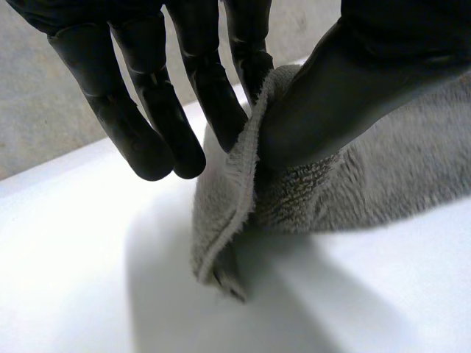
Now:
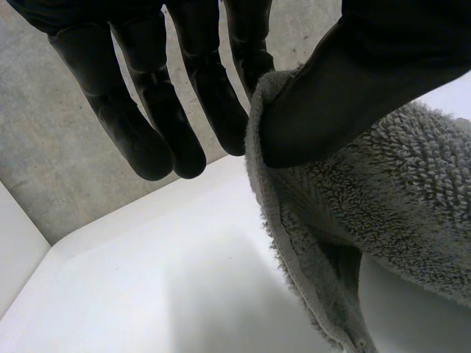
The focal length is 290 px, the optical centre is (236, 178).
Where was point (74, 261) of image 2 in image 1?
out of view
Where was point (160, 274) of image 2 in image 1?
[59, 222]
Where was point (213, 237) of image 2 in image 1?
[130, 183]
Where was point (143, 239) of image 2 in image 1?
[55, 189]
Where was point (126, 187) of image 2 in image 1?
[52, 139]
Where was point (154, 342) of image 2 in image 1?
[24, 294]
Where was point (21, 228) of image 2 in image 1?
out of view
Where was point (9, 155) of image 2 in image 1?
out of view
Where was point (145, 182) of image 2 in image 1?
[75, 134]
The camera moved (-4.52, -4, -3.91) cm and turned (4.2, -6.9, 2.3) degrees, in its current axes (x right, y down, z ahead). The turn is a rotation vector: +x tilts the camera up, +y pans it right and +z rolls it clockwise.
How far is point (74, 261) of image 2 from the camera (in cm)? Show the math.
In image 1: out of view, so can't triangulate
Estimated depth ≈ 46.3 cm
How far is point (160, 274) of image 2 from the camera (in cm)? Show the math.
In image 1: (59, 222)
Lens distortion: small
With the camera's turn undone = (59, 222) rotated by (-4.2, 6.9, -2.3) degrees = (104, 247)
Parallax in x = 104 − 160 = -56 px
Pixels from centre = 104 − 236 = -132 px
Depth = (focal length × move right − pixels from centre × move ahead) / parallax = (290 × (-4.52) − (-132) × (-3.91)) / (-56) = (-1310.8 − 516.12) / (-56) = -1826.92 / (-56) = 32.6 cm
